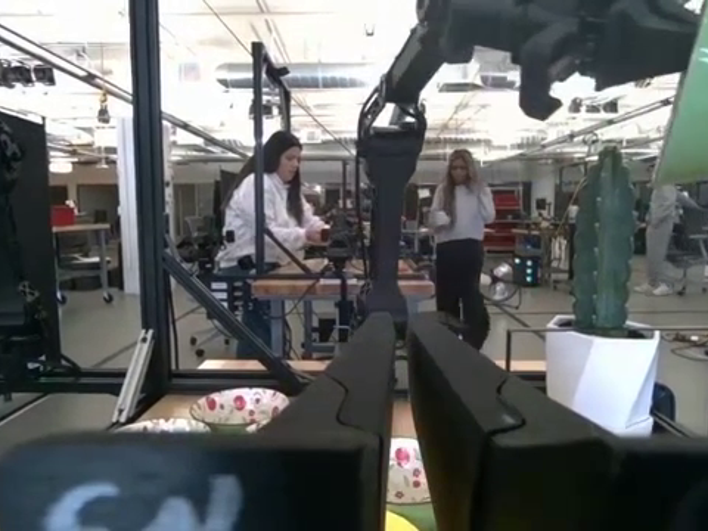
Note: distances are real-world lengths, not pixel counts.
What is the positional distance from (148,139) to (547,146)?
4183 mm

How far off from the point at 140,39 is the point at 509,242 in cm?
402.6

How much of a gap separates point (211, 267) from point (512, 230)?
10.154ft

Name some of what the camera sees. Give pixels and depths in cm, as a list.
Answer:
- cactus [605,235]: 56.0 cm

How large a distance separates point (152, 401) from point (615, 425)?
0.648m

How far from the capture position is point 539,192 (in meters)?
4.286

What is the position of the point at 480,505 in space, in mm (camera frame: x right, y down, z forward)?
(17, 32, 64)

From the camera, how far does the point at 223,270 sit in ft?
6.463

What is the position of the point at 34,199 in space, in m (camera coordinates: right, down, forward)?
(-1.724, -0.355, 2.534)

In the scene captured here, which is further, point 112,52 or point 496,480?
point 112,52

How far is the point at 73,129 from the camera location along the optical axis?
4.070 m

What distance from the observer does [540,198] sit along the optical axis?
4287mm

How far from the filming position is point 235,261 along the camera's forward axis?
2007 millimetres

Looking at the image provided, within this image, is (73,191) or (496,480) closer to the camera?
(496,480)

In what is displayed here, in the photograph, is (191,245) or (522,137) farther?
(522,137)

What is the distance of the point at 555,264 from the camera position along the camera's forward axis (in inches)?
167.85

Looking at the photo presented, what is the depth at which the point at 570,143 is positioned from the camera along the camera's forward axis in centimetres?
422.8

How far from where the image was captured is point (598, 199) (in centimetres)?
56.2
